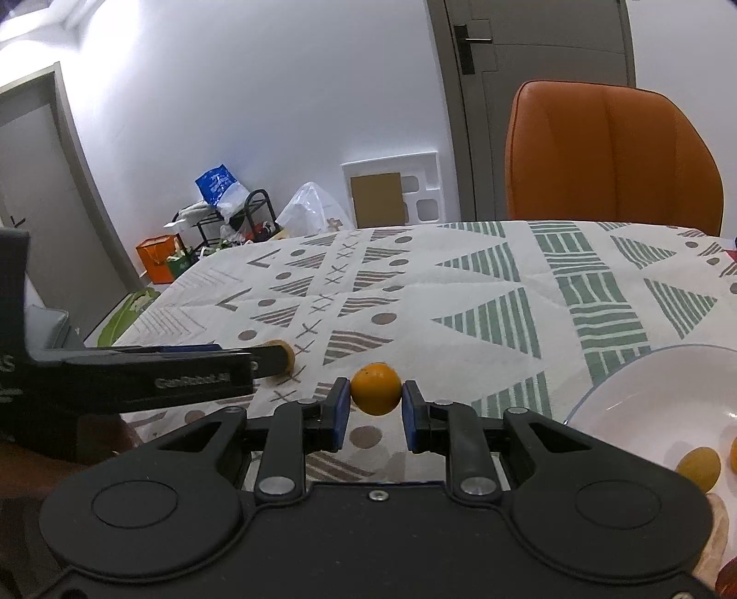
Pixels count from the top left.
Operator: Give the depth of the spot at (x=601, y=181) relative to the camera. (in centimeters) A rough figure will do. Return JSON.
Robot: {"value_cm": 49}
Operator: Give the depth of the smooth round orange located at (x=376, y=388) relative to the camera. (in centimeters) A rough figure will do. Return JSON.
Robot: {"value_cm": 13}
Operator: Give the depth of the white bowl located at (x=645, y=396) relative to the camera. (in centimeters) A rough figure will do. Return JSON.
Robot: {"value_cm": 13}
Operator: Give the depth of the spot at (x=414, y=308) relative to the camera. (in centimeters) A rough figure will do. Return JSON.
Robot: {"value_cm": 26}
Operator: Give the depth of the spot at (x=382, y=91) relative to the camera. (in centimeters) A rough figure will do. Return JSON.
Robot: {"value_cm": 129}
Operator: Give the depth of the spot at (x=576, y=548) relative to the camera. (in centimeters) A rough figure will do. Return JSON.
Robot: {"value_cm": 4}
